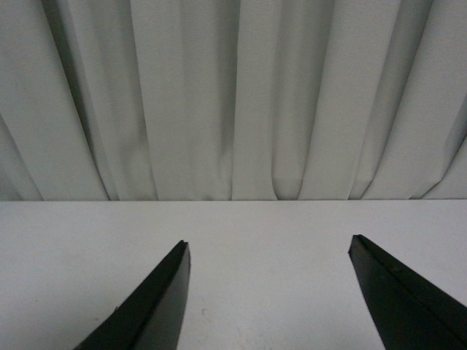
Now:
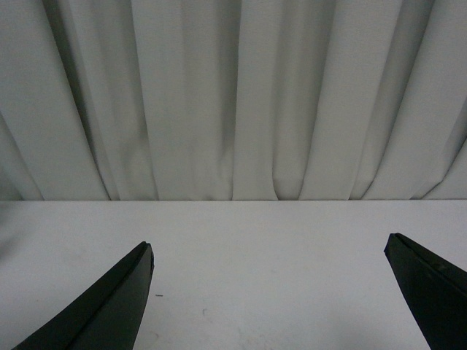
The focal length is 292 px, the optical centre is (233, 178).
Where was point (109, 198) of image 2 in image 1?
[109, 198]
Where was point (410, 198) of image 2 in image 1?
[409, 198]
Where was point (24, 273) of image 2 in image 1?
[23, 273]
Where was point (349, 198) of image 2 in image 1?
[349, 198]
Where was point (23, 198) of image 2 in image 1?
[23, 199]
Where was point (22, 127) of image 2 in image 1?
[22, 127]
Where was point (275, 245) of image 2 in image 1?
[274, 245]
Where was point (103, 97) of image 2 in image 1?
[103, 97]
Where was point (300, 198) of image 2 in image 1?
[299, 198]
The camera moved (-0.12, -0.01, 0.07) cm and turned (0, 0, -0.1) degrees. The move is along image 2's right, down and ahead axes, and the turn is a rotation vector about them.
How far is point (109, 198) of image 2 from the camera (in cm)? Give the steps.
In image 1: (109, 198)
Lens distortion: small
Without the rotation = (109, 198) rotated by (0, 0, 0.1) degrees = (109, 198)
Parallax in x = 109 - 109 = 0 px, too small to triangulate
Depth by eye ≈ 57.3 cm
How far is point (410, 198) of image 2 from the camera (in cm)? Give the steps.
In image 1: (409, 198)
Lens distortion: small
Without the rotation = (409, 198) rotated by (0, 0, 0.1) degrees = (409, 198)
Parallax in x = 409 - 410 = -1 px, too small to triangulate
Depth by eye ≈ 56.4 cm
